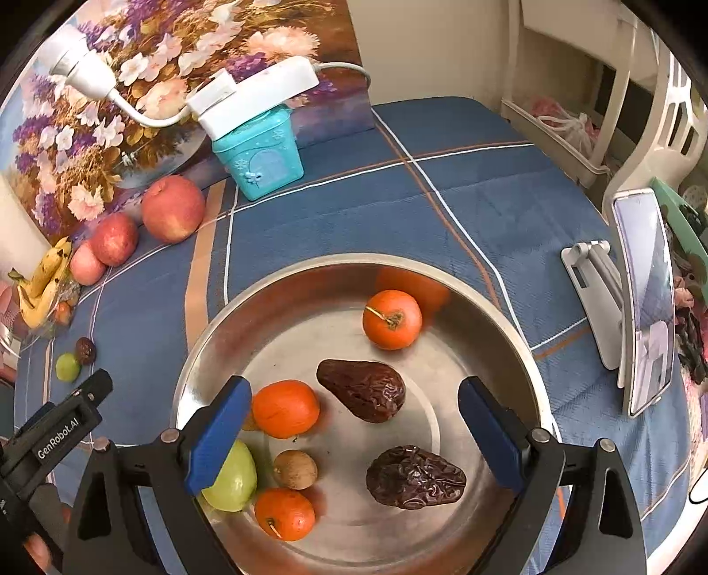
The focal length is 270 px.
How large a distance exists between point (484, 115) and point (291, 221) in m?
0.325

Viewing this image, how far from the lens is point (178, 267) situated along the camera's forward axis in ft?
0.779

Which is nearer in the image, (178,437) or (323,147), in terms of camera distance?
(178,437)

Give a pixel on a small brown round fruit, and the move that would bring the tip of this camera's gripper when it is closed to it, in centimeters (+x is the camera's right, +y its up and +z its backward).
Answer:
[295,470], offset (-3.3, -5.6, 0.1)

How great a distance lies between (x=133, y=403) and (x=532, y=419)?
31.4 centimetres

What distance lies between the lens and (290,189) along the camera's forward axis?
10.19 inches

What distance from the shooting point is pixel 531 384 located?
0.389ft

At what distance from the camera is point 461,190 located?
0.740 ft

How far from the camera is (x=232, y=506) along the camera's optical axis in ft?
0.380

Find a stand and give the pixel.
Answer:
(596,304)

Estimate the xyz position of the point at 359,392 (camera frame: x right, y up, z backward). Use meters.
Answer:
(0.004, -0.046, -0.136)

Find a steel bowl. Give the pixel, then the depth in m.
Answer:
(309, 270), 0.174 m

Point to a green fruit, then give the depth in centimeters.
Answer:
[232,479], 12.1 centimeters

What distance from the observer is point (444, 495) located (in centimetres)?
11.1

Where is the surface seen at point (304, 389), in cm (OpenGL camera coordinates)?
(-2.7, -4.8, -14.3)

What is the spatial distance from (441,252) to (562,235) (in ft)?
0.414

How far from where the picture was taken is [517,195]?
0.215 metres

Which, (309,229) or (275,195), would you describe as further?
(275,195)

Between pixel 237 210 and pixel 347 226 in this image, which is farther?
pixel 237 210

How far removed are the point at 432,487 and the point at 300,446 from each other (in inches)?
3.34

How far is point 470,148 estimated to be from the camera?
0.254 m
